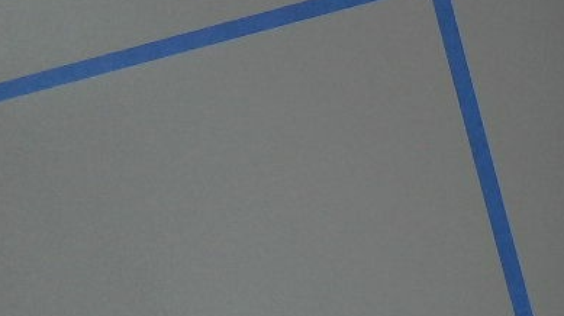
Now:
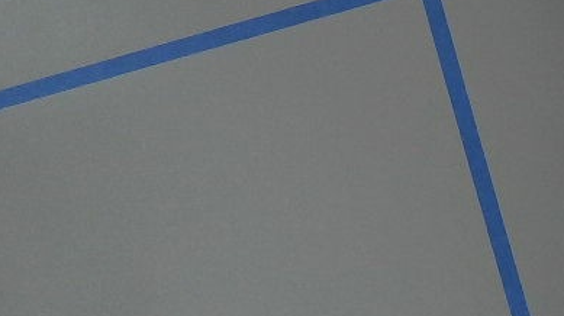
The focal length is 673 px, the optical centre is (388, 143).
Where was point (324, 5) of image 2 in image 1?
[333, 0]
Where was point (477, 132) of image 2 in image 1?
[484, 130]
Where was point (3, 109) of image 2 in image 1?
[13, 99]
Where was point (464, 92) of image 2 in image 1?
[471, 89]
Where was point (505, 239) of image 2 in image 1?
[509, 237]
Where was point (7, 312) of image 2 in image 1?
[15, 300]
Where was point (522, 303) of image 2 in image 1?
[525, 300]
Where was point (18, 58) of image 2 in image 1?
[28, 48]
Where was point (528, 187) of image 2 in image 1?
[533, 185]
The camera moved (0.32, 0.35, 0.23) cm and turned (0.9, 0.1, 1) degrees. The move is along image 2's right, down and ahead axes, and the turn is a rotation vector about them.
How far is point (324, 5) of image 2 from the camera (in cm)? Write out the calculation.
In image 1: (333, 0)
Lens distortion: small
Without the rotation = (333, 0) rotated by (-0.9, -0.1, -1) degrees = (330, 12)
Parallax in y = 12 - 5 = 7 px, too small to triangulate
Estimated depth ≈ 37.3 cm
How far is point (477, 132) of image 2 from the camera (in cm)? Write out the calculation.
In image 1: (484, 130)
Lens distortion: small
Without the rotation = (484, 130) rotated by (-0.9, -0.1, -1) degrees = (483, 139)
Parallax in y = 139 - 132 = 7 px, too small to triangulate
Estimated depth ≈ 37.5 cm
